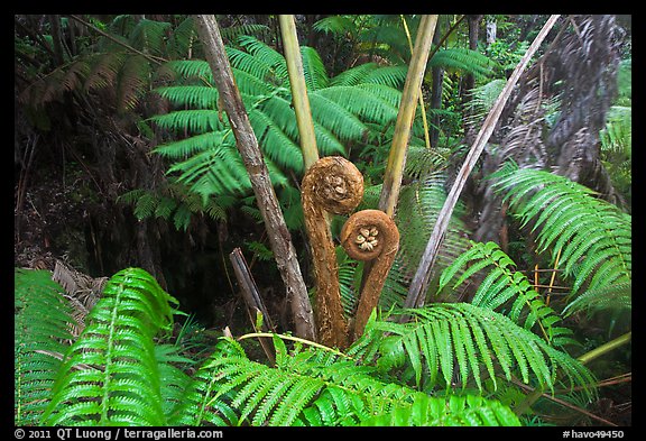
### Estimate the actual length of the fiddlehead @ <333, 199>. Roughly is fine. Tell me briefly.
Estimated 13 inches.

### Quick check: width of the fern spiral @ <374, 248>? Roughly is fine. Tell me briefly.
My estimate is 3 inches.

